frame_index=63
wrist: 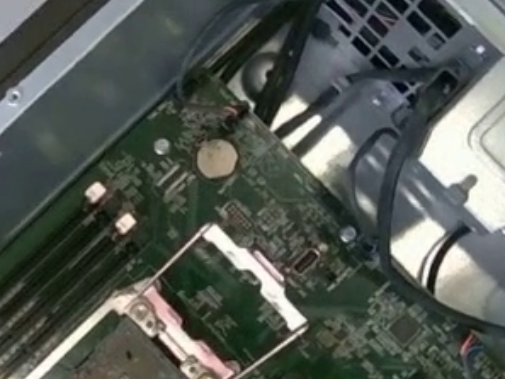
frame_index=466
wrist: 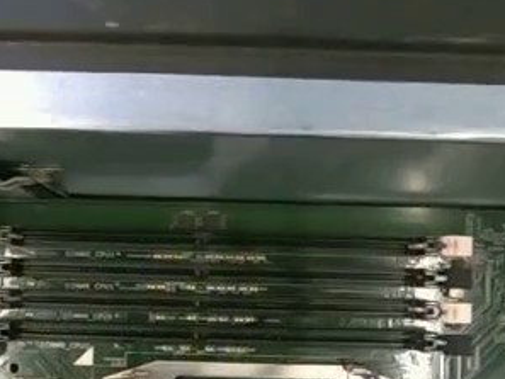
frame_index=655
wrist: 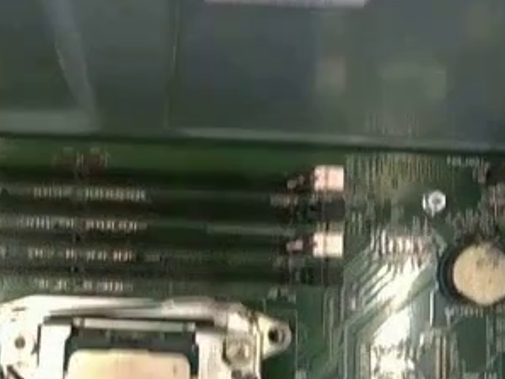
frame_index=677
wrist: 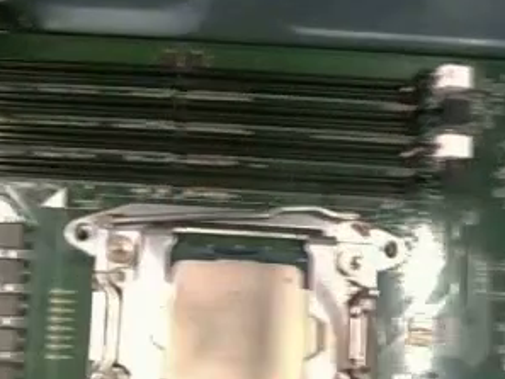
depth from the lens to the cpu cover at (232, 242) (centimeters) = 20.3
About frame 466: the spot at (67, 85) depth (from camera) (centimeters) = 7.5
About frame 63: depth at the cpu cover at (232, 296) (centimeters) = 32.8
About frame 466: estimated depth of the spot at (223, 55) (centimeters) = 7.7
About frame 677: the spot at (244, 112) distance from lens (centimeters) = 21.2
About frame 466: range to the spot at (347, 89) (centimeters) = 7.9
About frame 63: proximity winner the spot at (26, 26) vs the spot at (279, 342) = spot at (26, 26)
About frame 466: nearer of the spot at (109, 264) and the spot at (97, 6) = spot at (97, 6)
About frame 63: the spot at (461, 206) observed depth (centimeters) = 26.7
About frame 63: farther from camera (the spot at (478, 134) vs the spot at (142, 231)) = spot at (142, 231)
